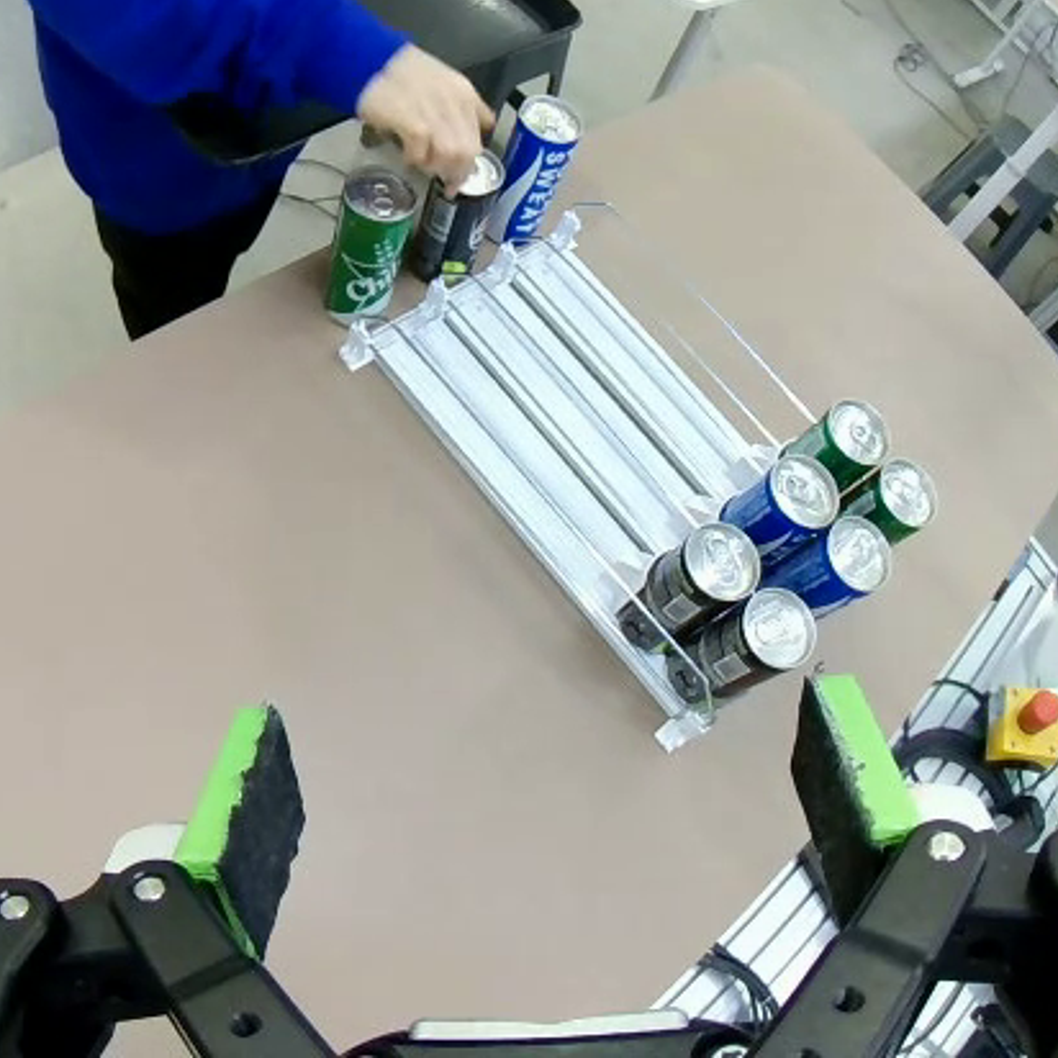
Q: Which side of the image centre is crowded by the red button at (1043, 710), left or right?
A: right
Q: If the robot shifts sideways to the camera's left, does it go away from or toward the red button at (1043, 710)?
A: away from
